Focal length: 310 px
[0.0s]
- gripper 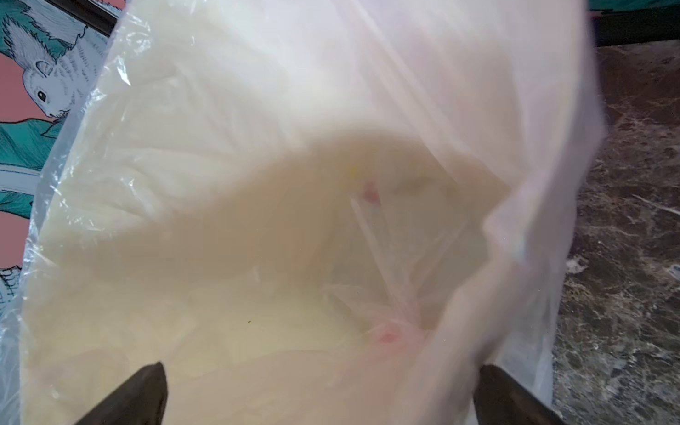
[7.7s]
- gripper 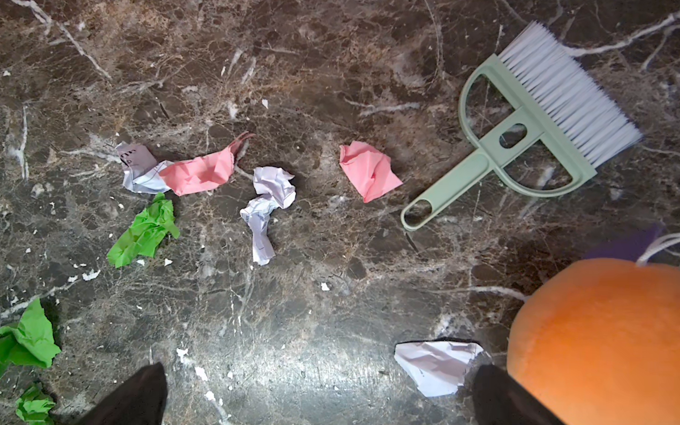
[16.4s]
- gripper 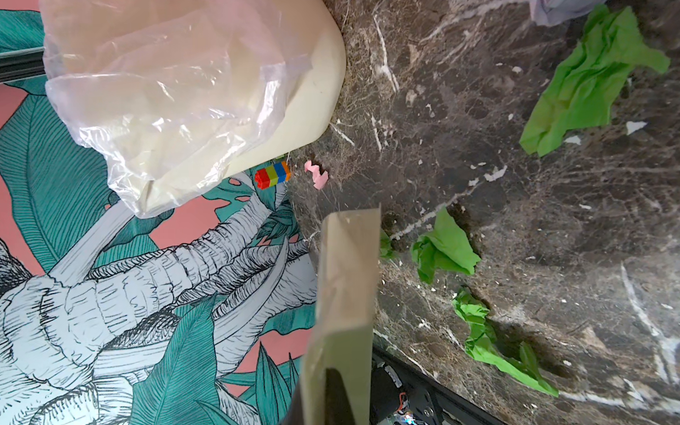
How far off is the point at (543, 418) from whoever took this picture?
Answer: About 297 mm.
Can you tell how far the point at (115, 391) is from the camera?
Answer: The depth is 620 mm.
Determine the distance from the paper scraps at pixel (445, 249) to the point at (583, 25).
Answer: Looks like 190 mm.
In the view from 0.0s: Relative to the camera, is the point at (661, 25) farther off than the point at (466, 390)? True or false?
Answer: true
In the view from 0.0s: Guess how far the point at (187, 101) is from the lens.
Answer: It's roughly 197 mm from the lens.
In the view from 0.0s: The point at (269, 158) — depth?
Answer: 238 mm, roughly.
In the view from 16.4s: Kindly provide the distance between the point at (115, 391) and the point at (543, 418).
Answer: ~750 mm
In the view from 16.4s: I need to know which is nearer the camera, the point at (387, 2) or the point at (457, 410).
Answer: It looks like the point at (387, 2) is nearer.
